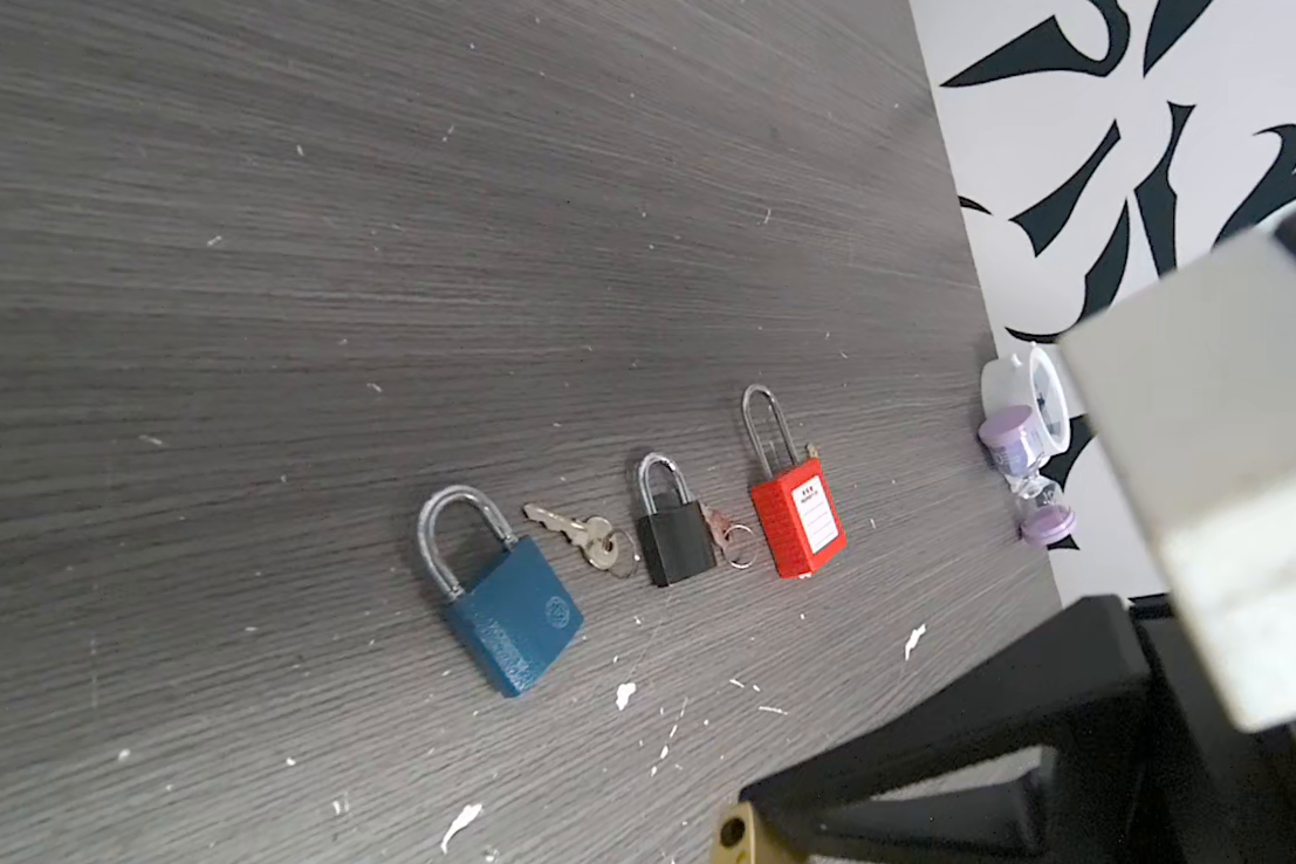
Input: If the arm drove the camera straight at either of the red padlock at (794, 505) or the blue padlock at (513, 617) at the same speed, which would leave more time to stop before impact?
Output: The red padlock
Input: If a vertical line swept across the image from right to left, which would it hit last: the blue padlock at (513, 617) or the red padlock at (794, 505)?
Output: The blue padlock
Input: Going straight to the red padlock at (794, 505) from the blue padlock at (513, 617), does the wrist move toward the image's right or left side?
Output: Right
